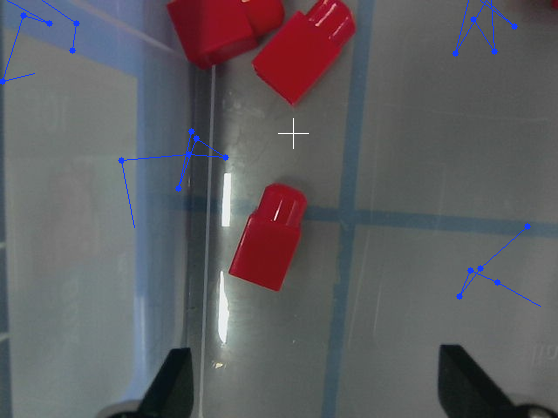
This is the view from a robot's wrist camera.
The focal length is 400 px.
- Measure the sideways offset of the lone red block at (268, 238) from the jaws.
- Left 0.8 inches.
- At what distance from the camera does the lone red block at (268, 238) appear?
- 8.9 inches.
